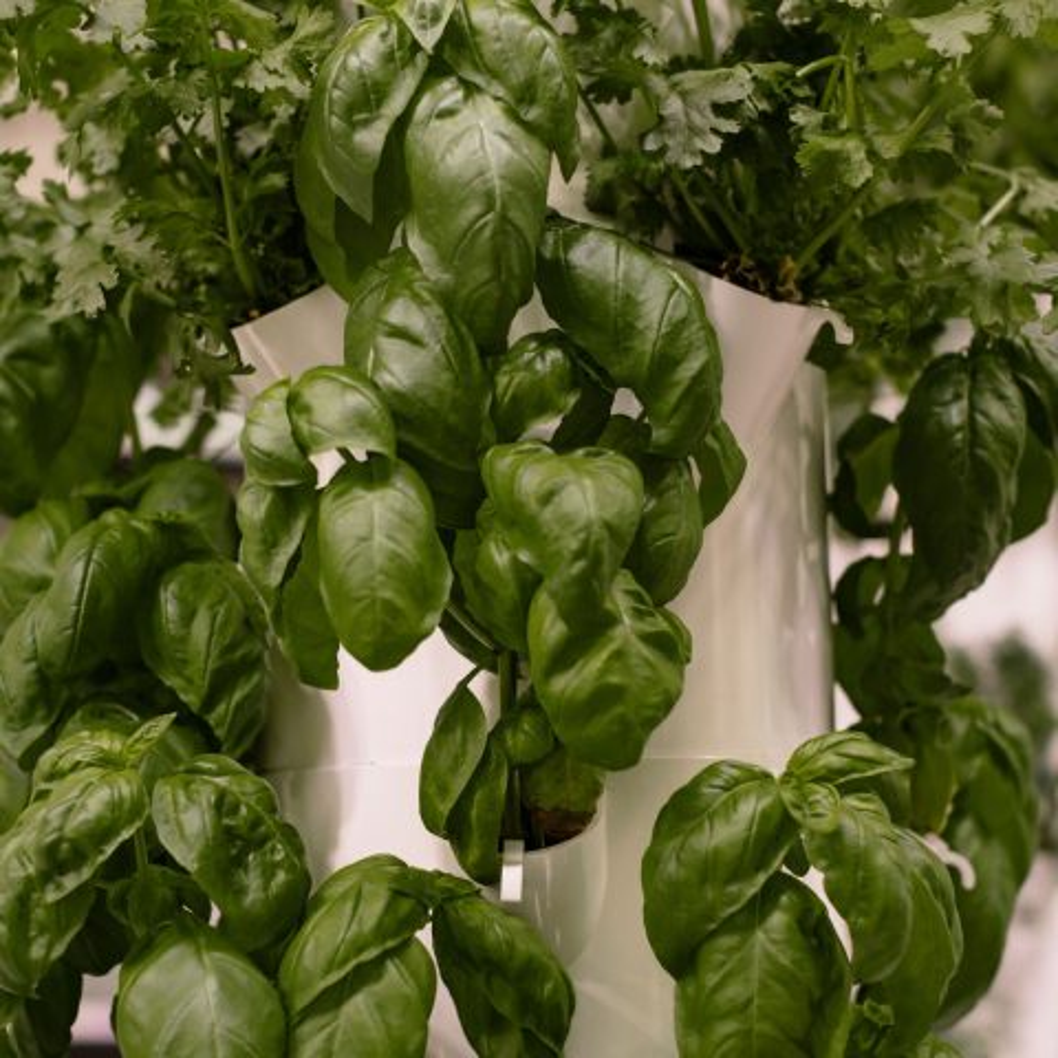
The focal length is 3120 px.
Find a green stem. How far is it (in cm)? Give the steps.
Pixel: (228, 184)
Endpoints: (208, 36), (252, 300)
Size in pixels = sqrt((252 - 208)^2 + (300 - 36)^2) = 268 px
Real size ≈ 9.0 cm
Depth = focal length * real size / size in pixels = 3120 * 9.0 / 268 = 104.8 cm
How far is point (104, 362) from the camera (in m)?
1.109
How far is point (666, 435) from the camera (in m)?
0.937
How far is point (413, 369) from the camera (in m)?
0.920
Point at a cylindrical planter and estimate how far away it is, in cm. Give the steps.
Pixel: (713, 717)
Endpoints: (435, 1054), (825, 314)
Size in pixels = sqrt((825 - 435)^2 + (1054 - 314)^2) = 836 px
Real size ≈ 27.9 cm
Depth = focal length * real size / size in pixels = 3120 * 27.9 / 836 = 104.1 cm
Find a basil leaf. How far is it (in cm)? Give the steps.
Pixel: (988, 843)
Endpoints: (968, 1010), (997, 710)
Size in pixels = sqrt((997 - 968)^2 + (1010 - 710)^2) = 301 px
Real size ≈ 11.0 cm
Depth = focal length * real size / size in pixels = 3120 * 11.0 / 301 = 114.0 cm
